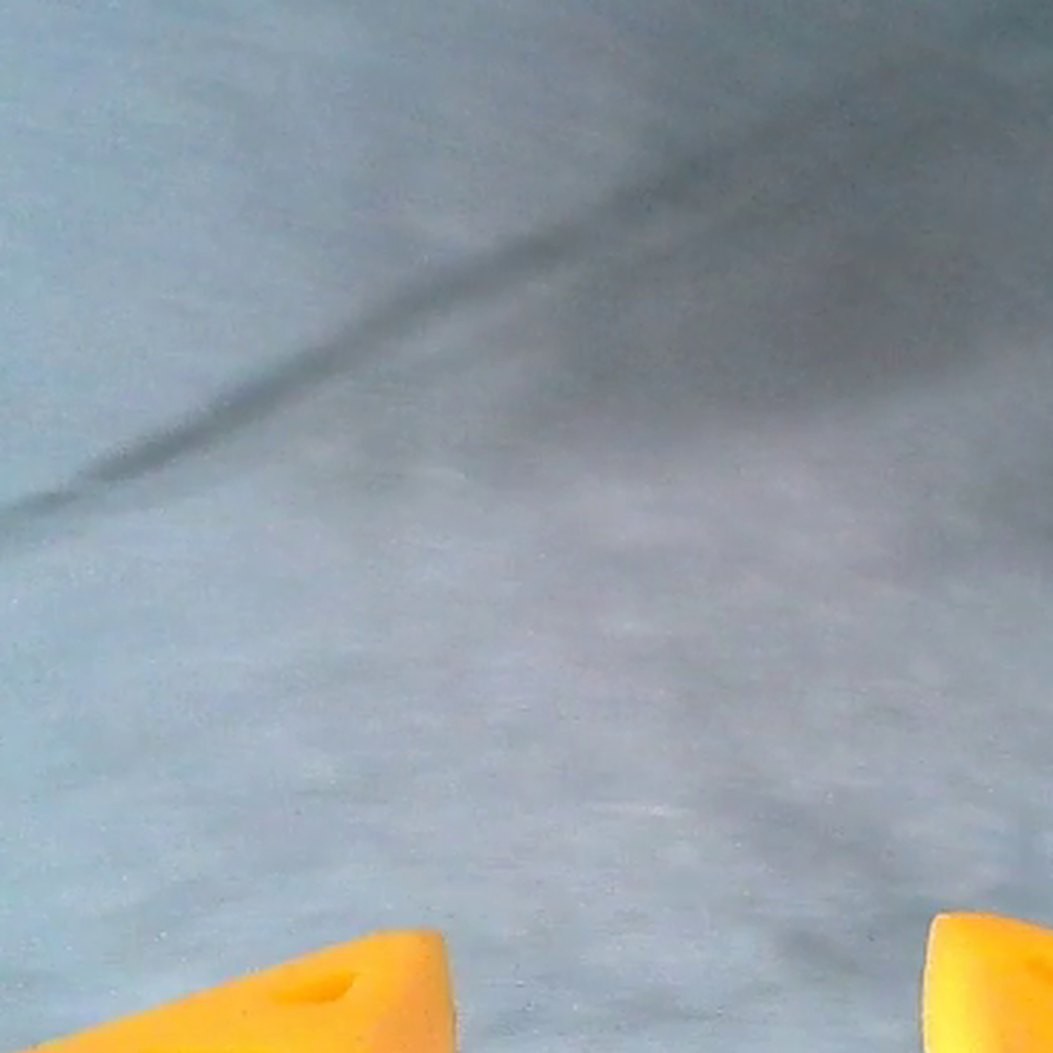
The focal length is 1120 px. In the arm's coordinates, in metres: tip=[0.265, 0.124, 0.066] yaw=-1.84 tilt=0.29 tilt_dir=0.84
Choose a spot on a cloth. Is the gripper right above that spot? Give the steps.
Cloth: pixel (661, 434)
Where the gripper would land: (792, 699)
Gap right in the image ≈ -0.016 m
Gap up in the image ≈ 0.034 m
Image right, in the arm's axes = (cos(yaw), sin(yaw)) = (cos(-1.84), sin(-1.84)) = (-0.266, -0.964)
Image up, in the arm's axes = (-sin(yaw), cos(yaw)) = (0.964, -0.266)
Move = gap right × image right + gap up × image up = -0.016 × (-0.266, -0.964) + 0.034 × (0.964, -0.266) = (0.037, 0.006) m
Target = tip + move = (0.265, 0.124) + (0.037, 0.006) = (0.302, 0.130) m
Distance to move = √(0.037² + 0.006²) = 0.037 m
Lined up (within 0.02 m)? 0.037 ≥ 0.02, so no
